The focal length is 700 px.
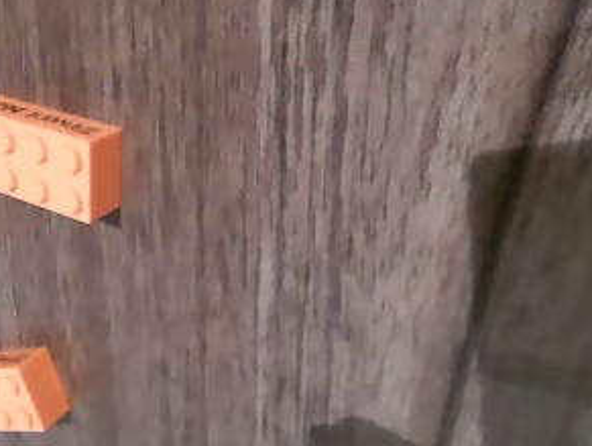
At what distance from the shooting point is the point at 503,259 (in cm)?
11.5

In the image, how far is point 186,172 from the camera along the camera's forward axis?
133 mm

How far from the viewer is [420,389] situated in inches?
5.05

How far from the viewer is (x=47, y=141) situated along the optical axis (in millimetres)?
130

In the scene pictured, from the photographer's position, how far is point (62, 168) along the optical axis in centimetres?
12.9

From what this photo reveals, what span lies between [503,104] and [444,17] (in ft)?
0.048

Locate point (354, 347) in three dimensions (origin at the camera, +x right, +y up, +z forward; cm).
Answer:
(1.0, -2.2, 13.1)

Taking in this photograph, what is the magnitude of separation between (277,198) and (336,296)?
2.0 centimetres

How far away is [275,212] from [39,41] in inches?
2.36

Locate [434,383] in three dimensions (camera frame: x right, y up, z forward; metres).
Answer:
(0.023, -0.027, 0.127)

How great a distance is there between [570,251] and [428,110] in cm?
2.8

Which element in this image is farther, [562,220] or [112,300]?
[112,300]

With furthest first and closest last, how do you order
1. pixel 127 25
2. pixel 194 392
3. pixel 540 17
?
pixel 194 392
pixel 127 25
pixel 540 17

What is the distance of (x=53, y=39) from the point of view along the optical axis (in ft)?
0.444

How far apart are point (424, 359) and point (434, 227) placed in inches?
0.93

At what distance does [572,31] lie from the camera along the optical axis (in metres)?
0.102

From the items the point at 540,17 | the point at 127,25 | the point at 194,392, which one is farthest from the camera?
the point at 194,392

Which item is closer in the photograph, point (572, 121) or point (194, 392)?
point (572, 121)

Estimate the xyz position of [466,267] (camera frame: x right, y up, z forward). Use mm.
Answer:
(26, -7, 118)

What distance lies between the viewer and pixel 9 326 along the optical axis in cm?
17.2

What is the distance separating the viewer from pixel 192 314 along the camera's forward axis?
14.4cm

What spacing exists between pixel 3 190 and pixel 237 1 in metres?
0.061

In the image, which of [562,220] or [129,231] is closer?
[562,220]
